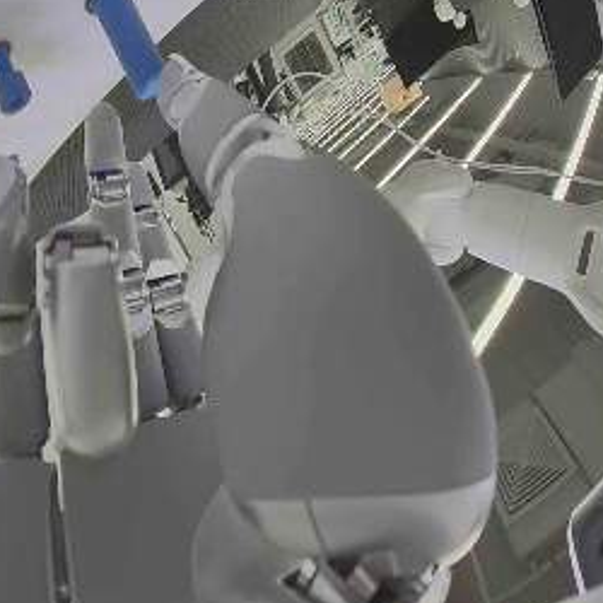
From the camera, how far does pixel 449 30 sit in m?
2.119

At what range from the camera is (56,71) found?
10.6cm

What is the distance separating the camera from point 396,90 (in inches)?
116.12

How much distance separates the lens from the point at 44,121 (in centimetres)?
13.7

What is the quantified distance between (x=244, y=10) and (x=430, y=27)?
2600 millimetres

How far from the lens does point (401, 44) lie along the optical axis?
215.3 centimetres

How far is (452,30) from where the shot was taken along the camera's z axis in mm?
2122

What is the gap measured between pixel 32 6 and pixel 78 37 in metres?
0.040

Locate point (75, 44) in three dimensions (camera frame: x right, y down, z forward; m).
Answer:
(-0.099, -0.090, 0.101)

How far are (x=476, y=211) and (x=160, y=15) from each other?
0.399m

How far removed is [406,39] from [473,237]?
2.379 metres

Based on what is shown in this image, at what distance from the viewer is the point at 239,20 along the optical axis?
0.259 metres

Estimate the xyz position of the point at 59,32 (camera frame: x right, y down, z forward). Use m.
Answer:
(-0.095, -0.084, 0.085)

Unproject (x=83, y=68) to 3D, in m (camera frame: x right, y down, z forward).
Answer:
(-0.113, -0.095, 0.124)

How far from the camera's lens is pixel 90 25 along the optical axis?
0.098 m

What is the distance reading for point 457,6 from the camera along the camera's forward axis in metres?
1.721
